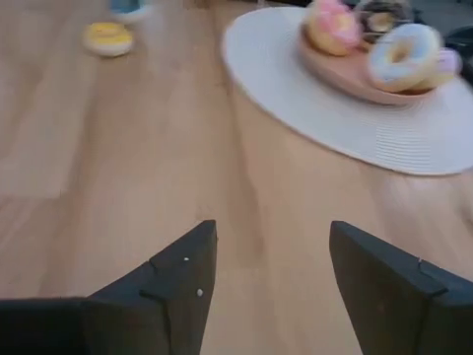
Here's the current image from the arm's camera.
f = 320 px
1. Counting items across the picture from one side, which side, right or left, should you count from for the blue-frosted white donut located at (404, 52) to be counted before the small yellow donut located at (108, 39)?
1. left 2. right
2. right
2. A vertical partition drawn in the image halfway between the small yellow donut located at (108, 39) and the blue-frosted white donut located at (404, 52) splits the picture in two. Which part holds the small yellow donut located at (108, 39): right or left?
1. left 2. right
1. left
